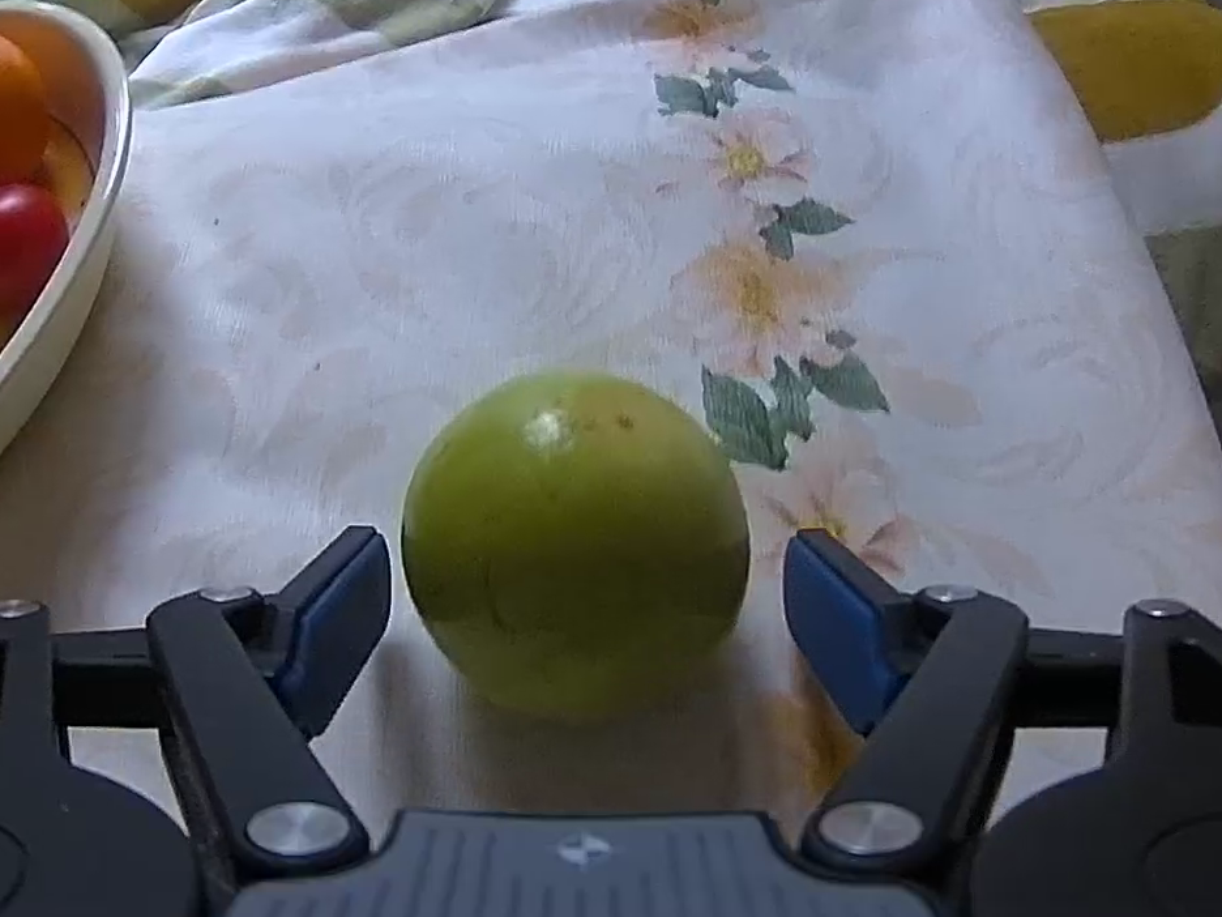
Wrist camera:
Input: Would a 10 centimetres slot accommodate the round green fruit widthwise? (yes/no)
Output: Yes
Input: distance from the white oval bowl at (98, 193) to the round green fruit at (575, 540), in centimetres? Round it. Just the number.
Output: 13
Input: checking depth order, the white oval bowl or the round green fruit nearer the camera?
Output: round green fruit
